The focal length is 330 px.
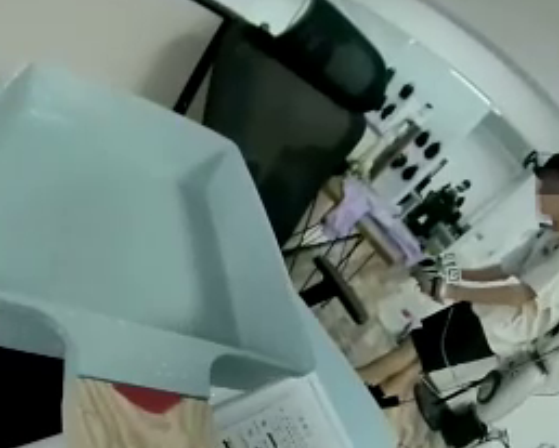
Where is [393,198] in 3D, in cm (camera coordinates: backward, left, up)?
(-486.7, -153.3, 38.6)

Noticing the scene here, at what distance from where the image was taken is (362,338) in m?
2.483

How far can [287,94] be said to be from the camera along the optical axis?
2.791 ft

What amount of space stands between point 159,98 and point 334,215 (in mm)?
739

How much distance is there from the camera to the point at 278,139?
0.894 metres

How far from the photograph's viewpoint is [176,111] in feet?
2.839

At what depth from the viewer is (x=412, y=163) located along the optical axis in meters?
4.705

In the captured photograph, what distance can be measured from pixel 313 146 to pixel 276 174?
0.431ft

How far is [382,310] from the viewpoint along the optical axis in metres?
3.065

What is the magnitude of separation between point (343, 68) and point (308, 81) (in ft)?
0.308

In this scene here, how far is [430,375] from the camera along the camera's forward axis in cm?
273.5

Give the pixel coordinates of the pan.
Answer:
(105, 221)

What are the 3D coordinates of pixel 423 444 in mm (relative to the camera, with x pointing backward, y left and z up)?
(-2101, -1167, -1449)

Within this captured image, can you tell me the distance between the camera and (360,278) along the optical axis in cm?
336.7
